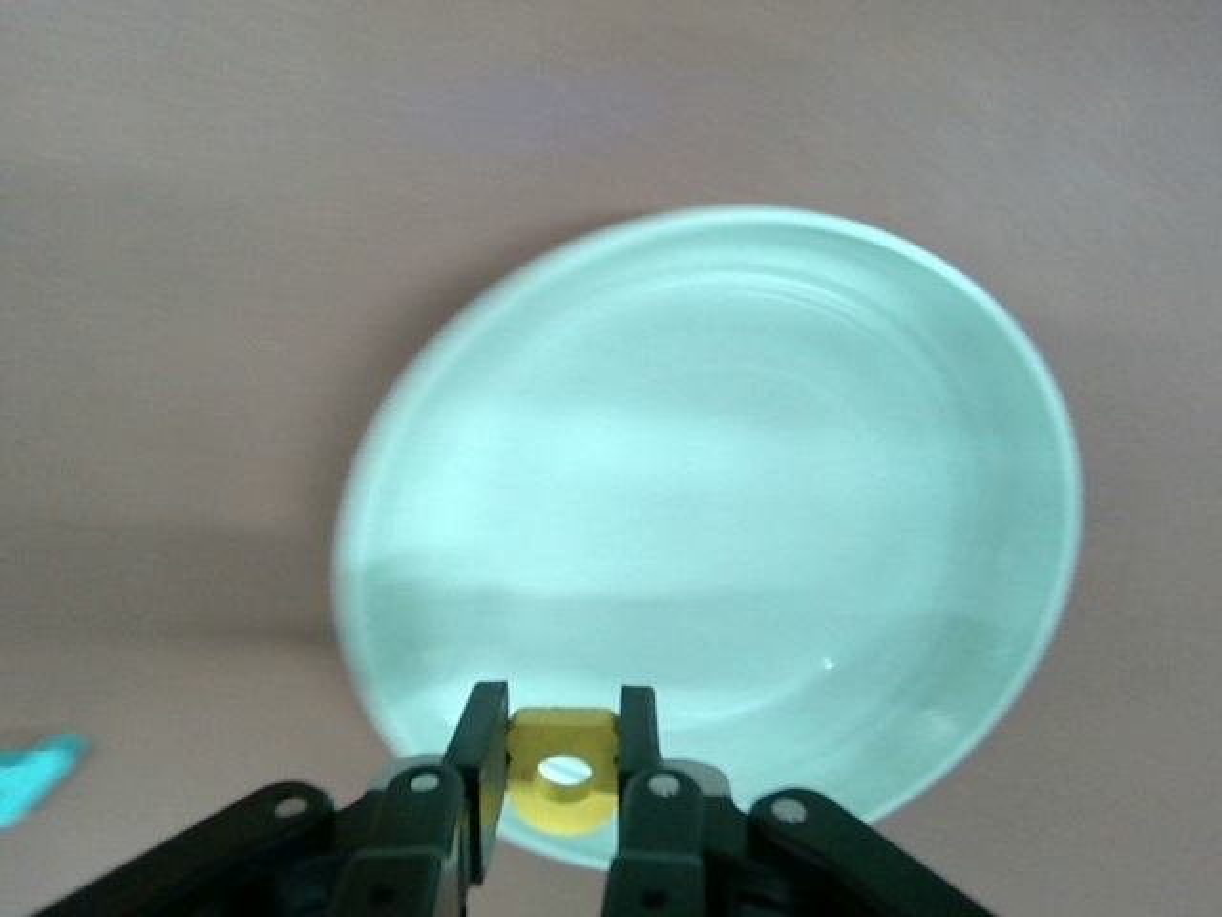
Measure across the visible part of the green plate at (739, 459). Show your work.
True size ≈ 20.0 cm
Edge pixels: (362, 447), (1076, 552)
Apparent size = √((1076 - 362)² + (552 - 447)²) = 722 px
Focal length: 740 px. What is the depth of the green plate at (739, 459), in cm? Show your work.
Depth = focal length × true size / apparent size = 740 × 20.0 / 722 = 20.5 cm
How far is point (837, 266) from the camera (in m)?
0.182
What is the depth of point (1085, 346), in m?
0.215
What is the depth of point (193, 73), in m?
0.164
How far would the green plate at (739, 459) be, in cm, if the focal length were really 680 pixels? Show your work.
Depth = focal length × true size / apparent size = 680 × 20.0 / 722 = 18.8 cm
